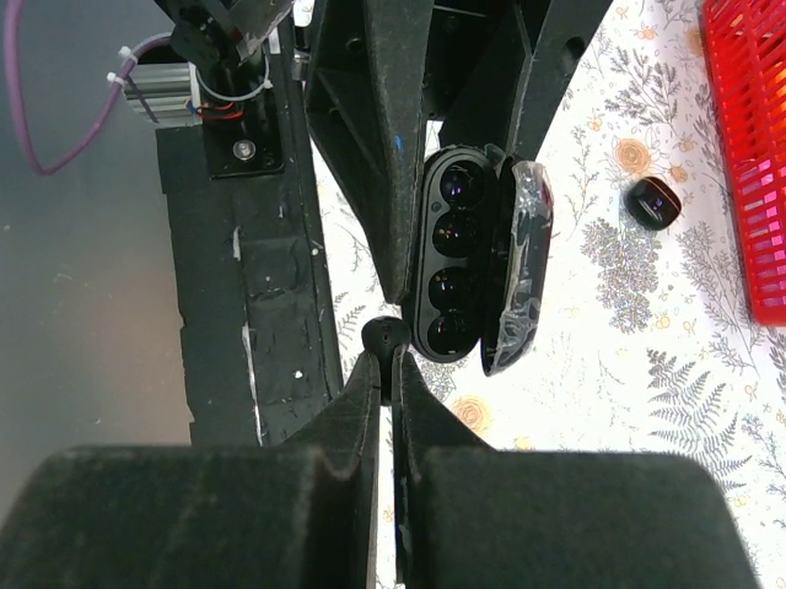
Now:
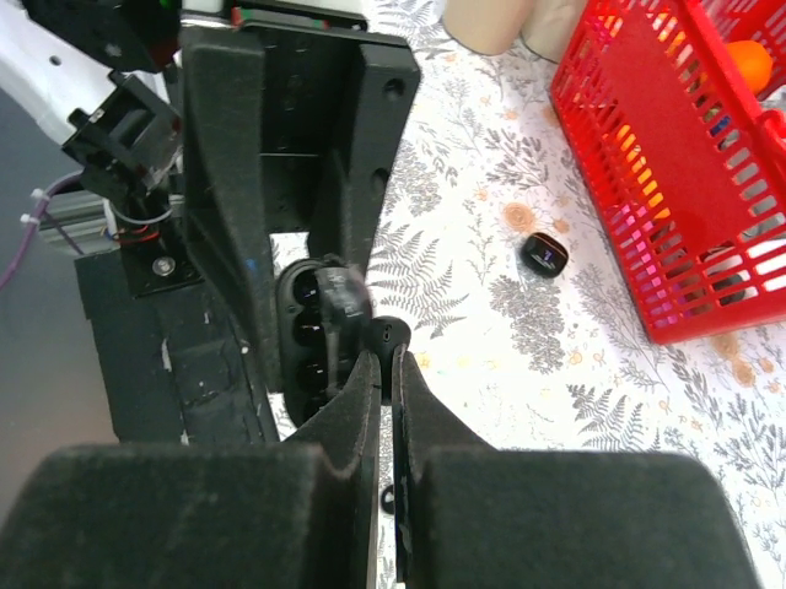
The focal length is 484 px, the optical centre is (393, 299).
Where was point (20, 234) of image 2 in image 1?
[105, 94]
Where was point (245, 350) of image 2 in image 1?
[315, 252]
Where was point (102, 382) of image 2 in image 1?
[172, 260]
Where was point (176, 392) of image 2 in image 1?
[242, 282]
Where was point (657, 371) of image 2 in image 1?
[751, 353]
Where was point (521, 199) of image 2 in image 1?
[639, 136]
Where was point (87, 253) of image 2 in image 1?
[168, 126]
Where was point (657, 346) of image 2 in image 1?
[758, 326]
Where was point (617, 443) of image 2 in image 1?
[688, 419]
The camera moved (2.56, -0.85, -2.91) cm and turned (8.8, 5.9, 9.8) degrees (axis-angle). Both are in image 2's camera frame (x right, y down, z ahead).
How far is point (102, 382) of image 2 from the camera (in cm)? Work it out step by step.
In image 1: (172, 260)
Lens distortion: small
Without the rotation = (172, 260) rotated by (-8.8, -5.9, -9.8) degrees = (110, 379)
Disparity in x = 110 - 102 = 8 px, too small to triangulate
Depth ≈ 43.0 cm
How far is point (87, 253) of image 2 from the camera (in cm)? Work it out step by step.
In image 1: (168, 126)
Lens distortion: small
Without the rotation = (168, 126) rotated by (-8.8, -5.9, -9.8) degrees = (93, 244)
Disparity in y = 244 - 253 = -9 px, too small to triangulate
Depth ≈ 46.9 cm
